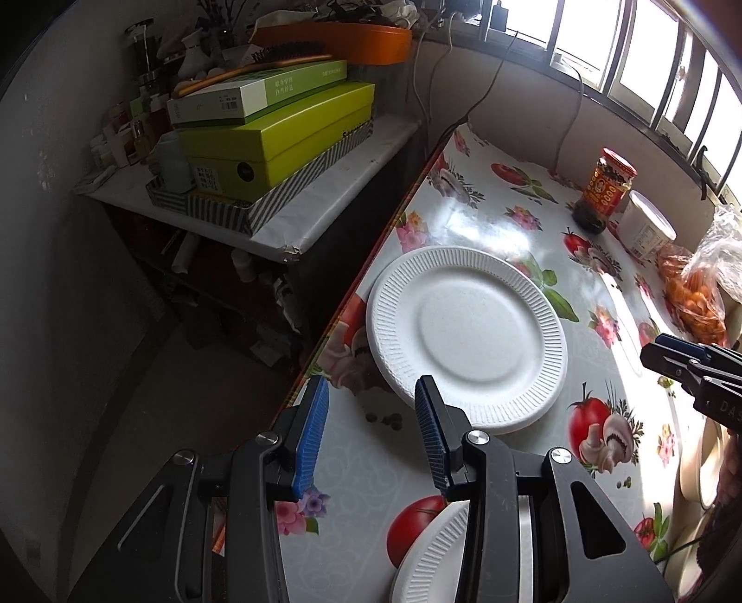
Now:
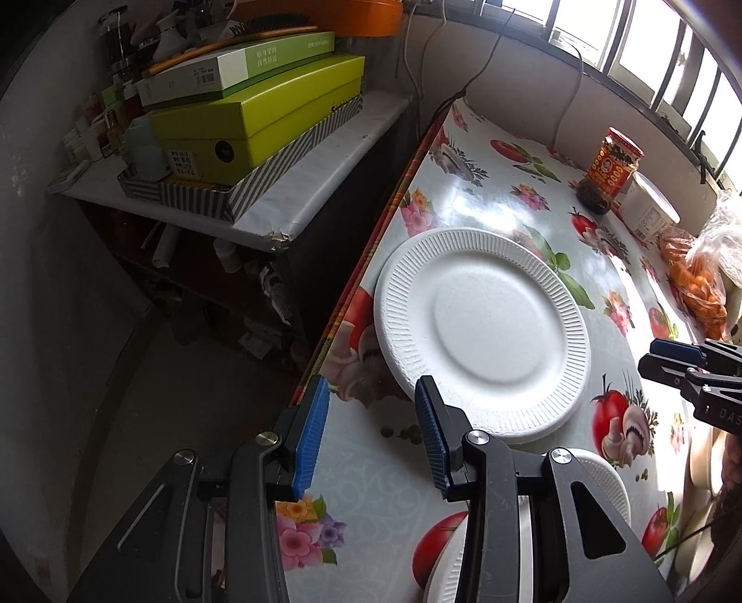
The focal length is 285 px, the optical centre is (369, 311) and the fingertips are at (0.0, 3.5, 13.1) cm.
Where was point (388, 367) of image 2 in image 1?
[375, 363]
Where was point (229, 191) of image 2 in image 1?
[248, 208]
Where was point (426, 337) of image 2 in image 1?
[411, 339]
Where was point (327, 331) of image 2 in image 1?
[326, 331]
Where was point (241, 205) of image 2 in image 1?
[259, 221]
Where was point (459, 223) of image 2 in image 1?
[450, 242]
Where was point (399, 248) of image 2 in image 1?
[393, 263]
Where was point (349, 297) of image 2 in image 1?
[346, 303]
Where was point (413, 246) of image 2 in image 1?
[405, 262]
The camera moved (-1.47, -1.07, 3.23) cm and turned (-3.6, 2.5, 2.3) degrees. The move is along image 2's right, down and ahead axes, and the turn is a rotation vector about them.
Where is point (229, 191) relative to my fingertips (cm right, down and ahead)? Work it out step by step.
Match in image 1: (248, 208)
Lens distortion: too large to triangulate
Estimated depth ≈ 20.6 cm
Right of the camera ≈ -11.9 cm
Down from the camera ≈ -10.1 cm
Offset = (right, down, depth) - fingertips = (-11.9, -10.1, 20.6) - (0.0, 3.5, 13.1) = (-11.9, -13.6, 7.5) cm
Between the fingers? no
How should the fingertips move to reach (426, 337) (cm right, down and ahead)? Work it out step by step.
Match in image 1: (411, 339)
Lens distortion: small
Without the rotation = (411, 339) rotated by (3.6, -2.5, -2.3) degrees = (399, 319)
Disparity in x = 399 - 426 = -27 px
Pixels from centre = 399 - 369 = 30 px
Depth = (focal length · move right - pixels from centre · move ahead) / disparity = (285 · (-1.47) - 30 · 3.23) / (-27) = (-418.95 - 96.9) / (-27) = -515.85 / (-27) = 19.1 cm
Right of the camera = (x - centre x) · depth / focal length = (426 - 369) · 19.1 / 285 = 3.8 cm
Down from the camera = (y - centre y) · depth / focal length = (337 - 311) · 19.1 / 285 = 1.7 cm
Offset = (right, down, depth) - fingertips = (3.8, 1.7, 19.1) - (0.0, 3.5, 13.1) = (3.8, -1.8, 6.0) cm
Between the fingers? no
